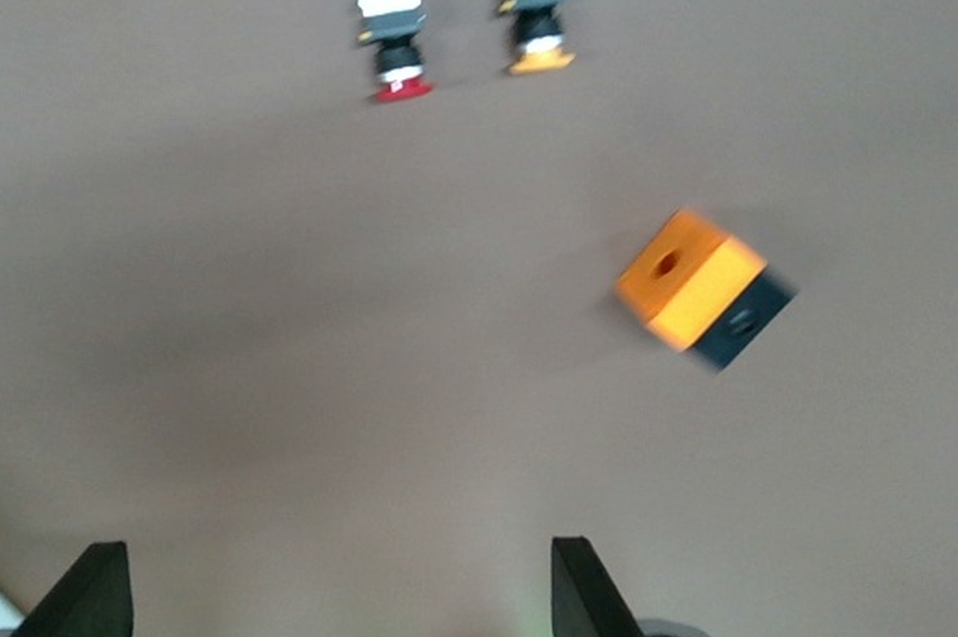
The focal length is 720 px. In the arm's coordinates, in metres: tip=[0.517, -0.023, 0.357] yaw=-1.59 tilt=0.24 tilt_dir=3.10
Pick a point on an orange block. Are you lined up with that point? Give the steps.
Orange block: pixel (693, 269)
Spot straight below the gripper: (369, 200)
Gap right in the picture ≈ 0.207 m
Gap up in the picture ≈ -0.032 m
Picture right, in the arm's axes = (cos(yaw), sin(yaw)) = (cos(-1.59), sin(-1.59)) = (-0.019, -1.000)
Picture up, in the arm's axes = (-sin(yaw), cos(yaw)) = (1.000, -0.019)
Move = gap right · picture right + gap up · picture up = 0.207 · (-0.019, -1.000) + (-0.032) · (1.000, -0.019) = (-0.036, -0.206) m
New position = tip + move = (0.517, -0.023) + (-0.036, -0.206) = (0.481, -0.229) m
Distance to move = √((-0.036)² + (-0.206)²) = 0.209 m
Lined up (within 0.02 m)? 0.209 ≥ 0.02, so no
